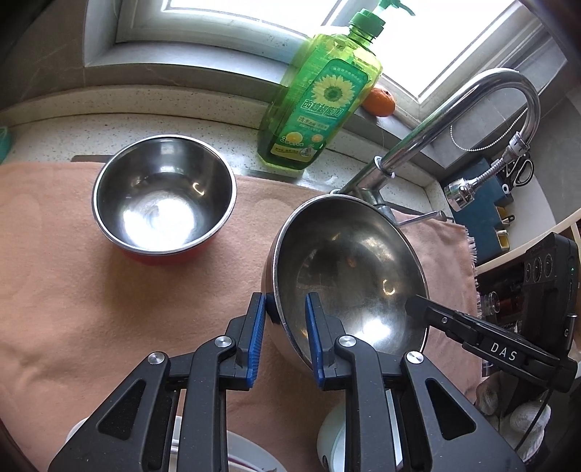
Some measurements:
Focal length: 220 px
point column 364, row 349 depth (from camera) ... 73 mm
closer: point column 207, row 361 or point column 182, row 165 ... Point column 207, row 361
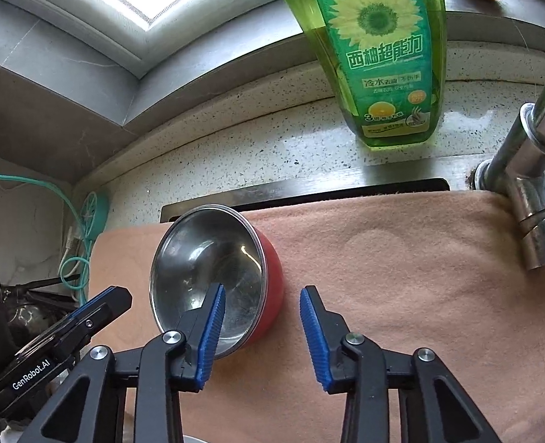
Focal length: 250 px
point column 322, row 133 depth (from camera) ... 246 mm
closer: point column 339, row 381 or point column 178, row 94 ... Point column 339, row 381
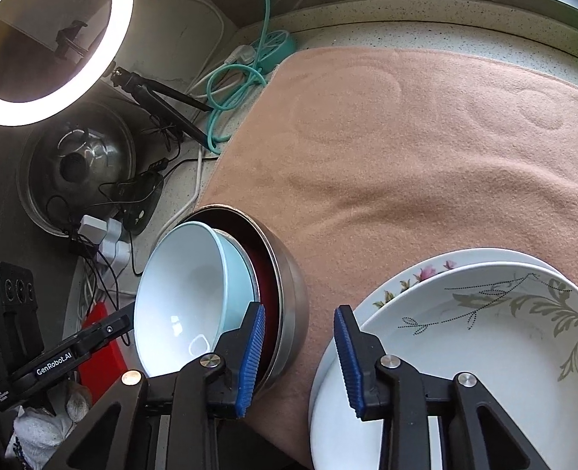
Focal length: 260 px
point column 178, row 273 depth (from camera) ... 189 mm
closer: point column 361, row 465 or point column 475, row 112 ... Point column 361, row 465
